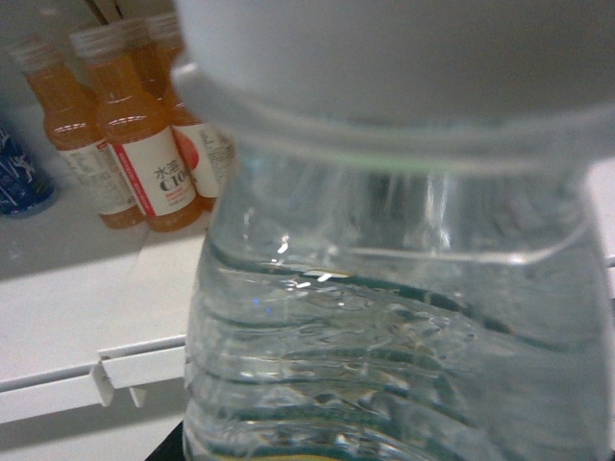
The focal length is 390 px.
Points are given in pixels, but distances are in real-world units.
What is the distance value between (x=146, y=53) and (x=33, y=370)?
0.960 ft

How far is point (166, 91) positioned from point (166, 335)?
0.762 ft

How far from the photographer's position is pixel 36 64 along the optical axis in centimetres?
36.0

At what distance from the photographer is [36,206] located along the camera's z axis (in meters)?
0.516

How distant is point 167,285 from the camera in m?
0.352

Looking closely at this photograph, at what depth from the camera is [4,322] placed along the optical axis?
0.361 meters

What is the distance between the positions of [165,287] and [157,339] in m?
0.062

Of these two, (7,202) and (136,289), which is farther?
(7,202)

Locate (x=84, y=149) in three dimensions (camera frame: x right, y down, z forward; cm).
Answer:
(-23.6, -9.2, 39.1)

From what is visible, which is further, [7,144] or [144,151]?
[7,144]

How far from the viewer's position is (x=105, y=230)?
18.12 inches

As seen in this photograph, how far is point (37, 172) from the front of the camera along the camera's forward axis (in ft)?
1.725

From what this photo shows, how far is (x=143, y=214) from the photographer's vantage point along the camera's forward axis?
0.420 metres

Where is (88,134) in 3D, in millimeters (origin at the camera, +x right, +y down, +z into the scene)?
(-230, -106, 389)

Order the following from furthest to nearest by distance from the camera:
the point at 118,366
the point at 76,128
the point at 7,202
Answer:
the point at 7,202 → the point at 76,128 → the point at 118,366

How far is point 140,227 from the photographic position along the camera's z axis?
44.9 centimetres

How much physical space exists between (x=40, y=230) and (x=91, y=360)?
273 mm

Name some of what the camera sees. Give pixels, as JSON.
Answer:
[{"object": "water", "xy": [404, 318]}]
